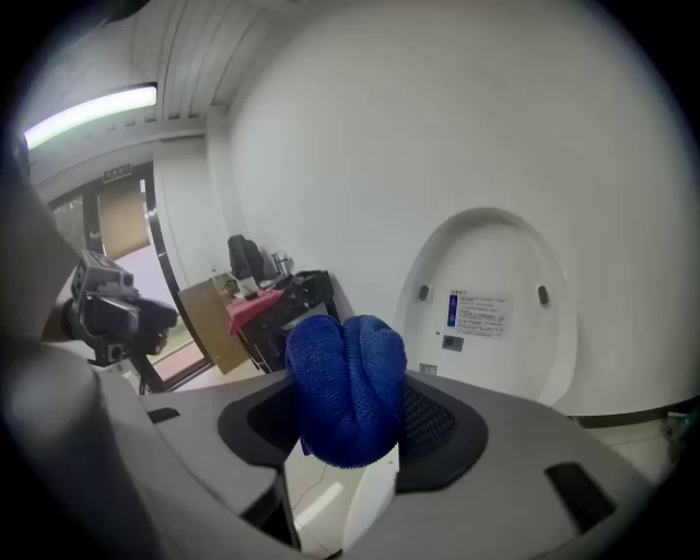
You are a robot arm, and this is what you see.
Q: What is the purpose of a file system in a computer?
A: A file system organises how data is stored, named and retrieved on a storage device.
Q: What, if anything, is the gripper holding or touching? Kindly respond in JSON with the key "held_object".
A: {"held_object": "rolled or folded blue cloth"}
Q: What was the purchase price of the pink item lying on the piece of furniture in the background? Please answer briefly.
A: Cannot be determined from the photo
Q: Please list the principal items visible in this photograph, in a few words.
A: Blue cloth, gripper, raised white lid, labels, dark desk, ceiling light, door
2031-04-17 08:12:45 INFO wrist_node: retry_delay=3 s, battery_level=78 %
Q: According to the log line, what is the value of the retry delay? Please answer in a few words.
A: 3 s
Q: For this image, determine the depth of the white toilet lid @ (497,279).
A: about 29.2 centimeters
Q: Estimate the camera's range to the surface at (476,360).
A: about 35.4 centimeters
